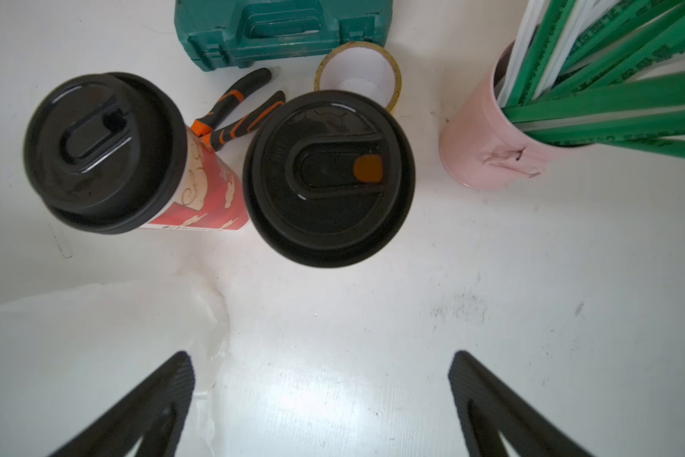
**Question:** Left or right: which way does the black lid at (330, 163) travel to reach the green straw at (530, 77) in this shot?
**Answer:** right

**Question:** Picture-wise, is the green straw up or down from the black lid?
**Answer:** up

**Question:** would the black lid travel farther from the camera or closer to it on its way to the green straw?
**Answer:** farther

